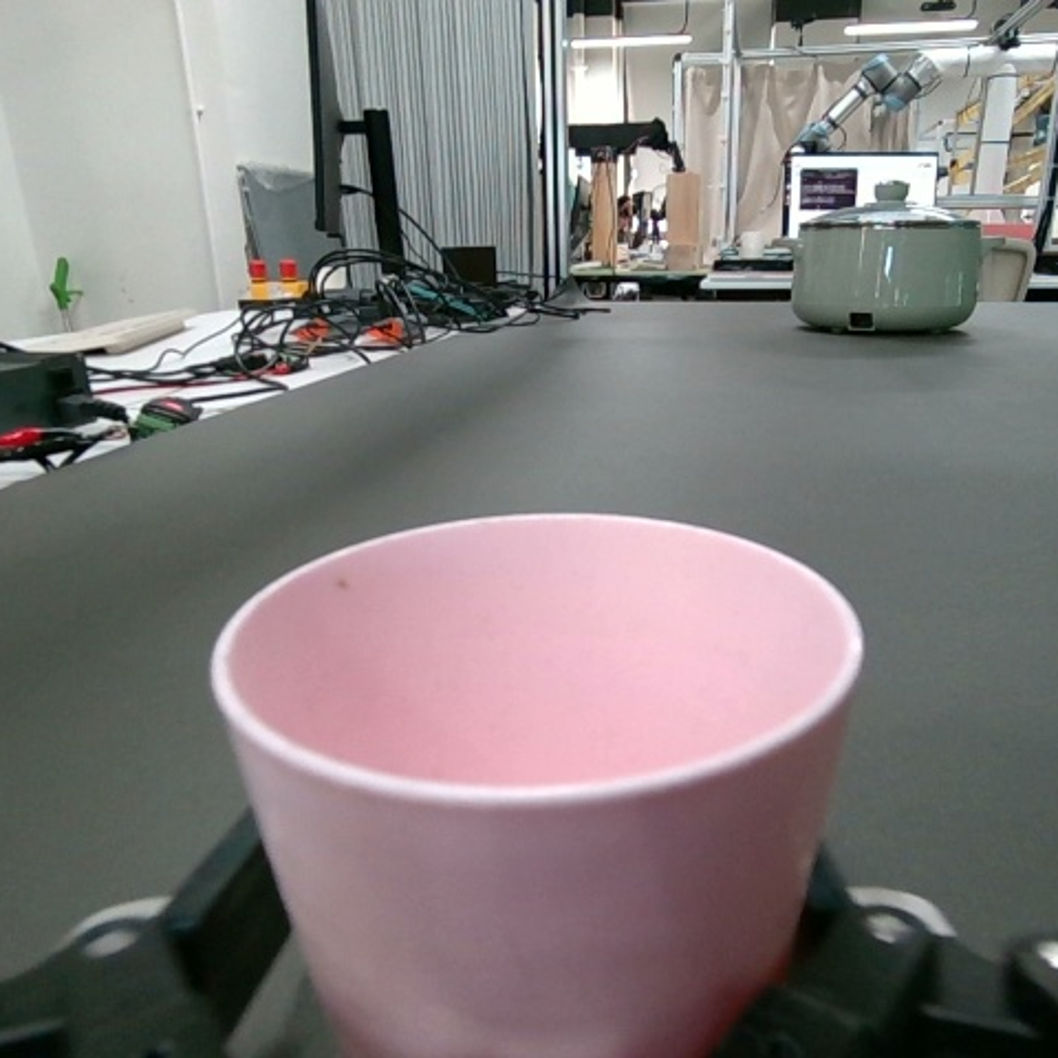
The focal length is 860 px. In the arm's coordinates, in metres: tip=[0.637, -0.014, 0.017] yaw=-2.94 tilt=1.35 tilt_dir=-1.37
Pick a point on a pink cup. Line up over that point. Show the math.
Pink cup: at (538, 739)
Going straight down, the gripper lands at: (536, 913)
Error right in the picture ~ 0.003 m
Error up in the picture ~ -0.011 m, after correcting for the viewing angle (in raw pixels, the point is above the landing spot)
Picture right, in the arm's axes = (cos(yaw), sin(yaw)) = (cos(-2.94), sin(-2.94)) = (-0.980, -0.200)
Picture up, in the arm's axes = (-sin(yaw), cos(yaw)) = (0.200, -0.980)
Move = error right * picture right + error up * picture up = 0.003 * (-0.980, -0.200) + (-0.011) * (0.200, -0.980) = (-0.005, 0.010) m
Goal = tip + move = (0.637, -0.014) + (-0.005, 0.010) = (0.632, -0.004) m
Length of the move = sqrt((-0.005)**2 + 0.010**2) = 0.011 m
Lined up before moving (within 0.02 m)? 0.011 < 0.02, so yes
